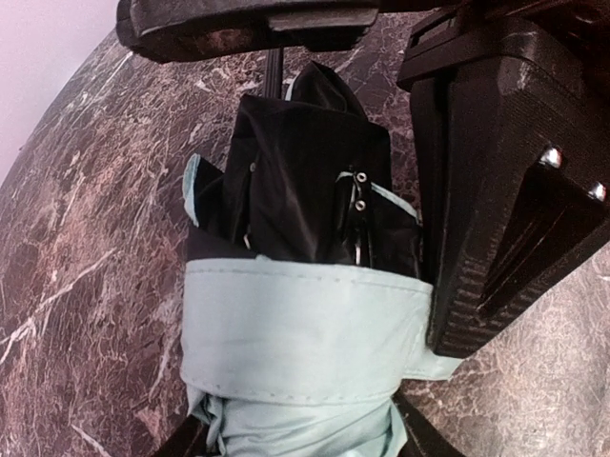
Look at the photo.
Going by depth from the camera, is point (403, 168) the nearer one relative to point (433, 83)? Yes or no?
no
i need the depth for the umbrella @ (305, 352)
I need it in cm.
6.3 cm
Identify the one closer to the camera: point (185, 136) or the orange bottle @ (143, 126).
no orange bottle in this image
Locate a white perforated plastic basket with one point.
no white perforated plastic basket in this image
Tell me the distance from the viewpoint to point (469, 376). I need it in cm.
9.8 cm
